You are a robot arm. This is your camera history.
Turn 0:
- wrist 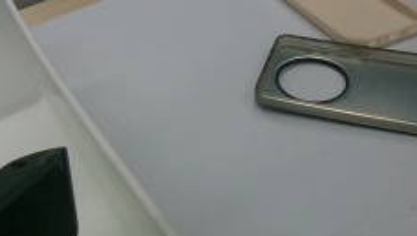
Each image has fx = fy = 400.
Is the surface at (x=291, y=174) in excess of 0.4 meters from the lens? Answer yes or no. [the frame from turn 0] No.
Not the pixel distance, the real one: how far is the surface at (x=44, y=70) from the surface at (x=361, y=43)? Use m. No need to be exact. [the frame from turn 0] 0.24 meters.
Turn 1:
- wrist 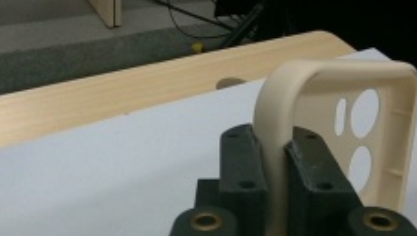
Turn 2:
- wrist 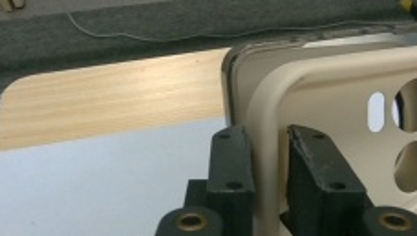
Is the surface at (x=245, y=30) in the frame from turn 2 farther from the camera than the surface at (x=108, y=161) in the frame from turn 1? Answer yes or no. Yes.
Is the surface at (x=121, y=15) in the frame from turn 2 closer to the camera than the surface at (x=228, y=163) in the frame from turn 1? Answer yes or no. No.
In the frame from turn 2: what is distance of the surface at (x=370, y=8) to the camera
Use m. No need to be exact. 1.54 meters.
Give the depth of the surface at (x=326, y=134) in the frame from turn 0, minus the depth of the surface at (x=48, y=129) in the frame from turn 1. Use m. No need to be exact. -0.16 meters.
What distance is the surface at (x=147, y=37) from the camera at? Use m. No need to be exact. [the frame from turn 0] 0.37 meters.
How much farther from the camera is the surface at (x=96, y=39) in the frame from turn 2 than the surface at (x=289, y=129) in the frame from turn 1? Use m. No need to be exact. 1.33 meters.
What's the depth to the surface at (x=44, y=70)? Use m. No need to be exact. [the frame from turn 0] 0.18 meters.
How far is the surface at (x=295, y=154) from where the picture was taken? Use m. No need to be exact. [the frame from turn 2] 0.09 meters.
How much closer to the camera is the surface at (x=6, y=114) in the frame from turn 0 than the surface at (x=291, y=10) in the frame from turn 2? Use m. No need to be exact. 1.23 meters.
